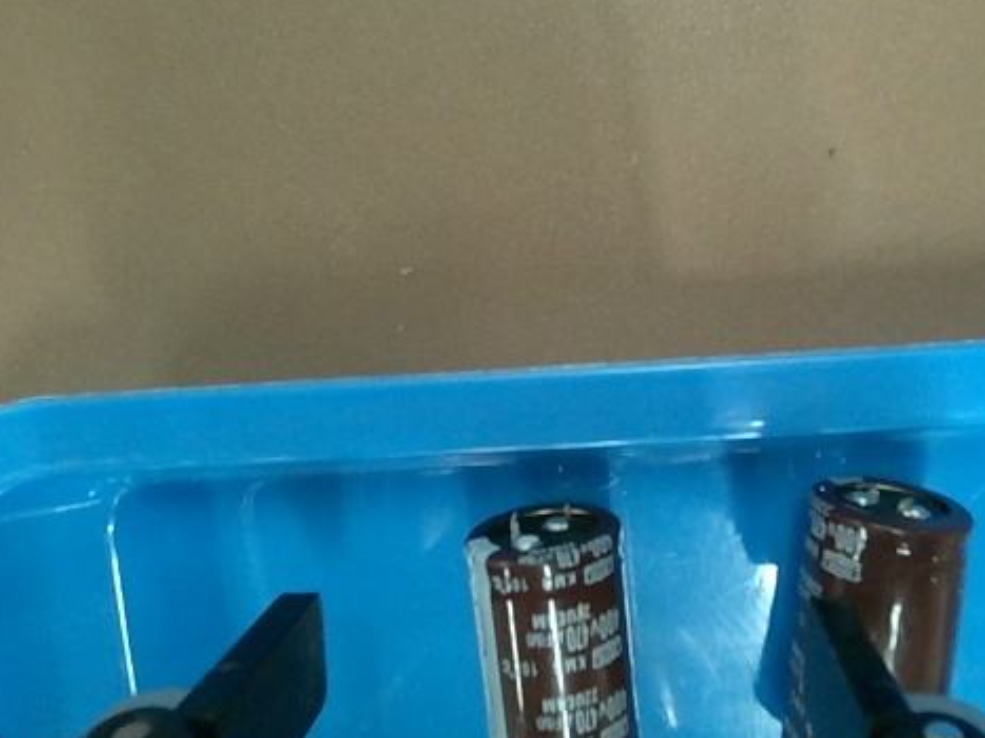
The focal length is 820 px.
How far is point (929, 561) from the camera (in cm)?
14.4
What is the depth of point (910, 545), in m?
0.143
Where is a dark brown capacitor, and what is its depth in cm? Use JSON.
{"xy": [547, 564], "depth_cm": 14.5}
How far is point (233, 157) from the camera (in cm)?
16.9
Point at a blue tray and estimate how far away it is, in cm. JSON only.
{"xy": [119, 532], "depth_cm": 17.6}
